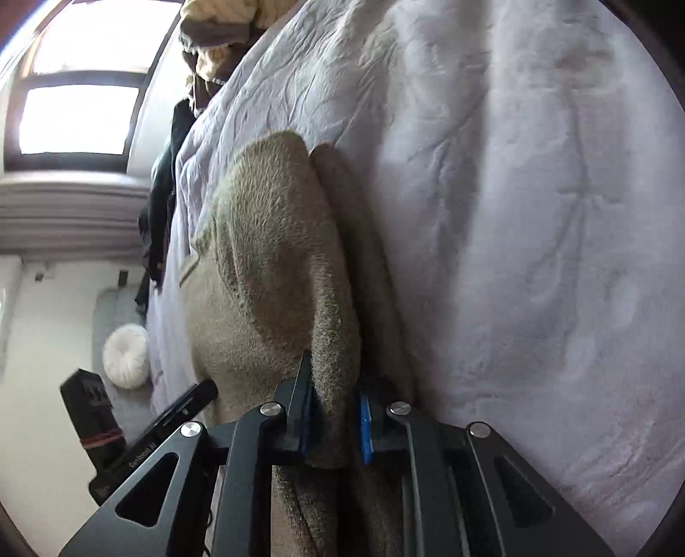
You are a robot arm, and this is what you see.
(1) What's the distance to the round white cushion at (126, 356) from the camera position (centimeters)? Roughly is fine.
Solution: ~101 cm
(2) Is distance camera to the blanket at (536, 214) smaller than 3 cm?
Solution: Nope
(3) How far away from the viewer does the surface at (526, 129) sit (centimeters)? Roughly is fine.
Solution: ~6 cm
(4) Figure out whether the surface at (391, 406) or the sweater at (274, 239) is nearer the camera.
Solution: The surface at (391, 406)
(5) Who's farther from the camera here, the surface at (240, 404) or the surface at (169, 241)?
Solution: The surface at (169, 241)
(6) how far away is the surface at (469, 265) from the camera in this shot
(Unit: centimeters) Roughly is fine.
Solution: ~8 cm
(7) Is the surface at (405, 359) less than 4 cm out from the lens?
Solution: Nope
(8) Depth of the surface at (516, 420) from the viewer (centimeters)? Roughly is fine.
Solution: ~7 cm
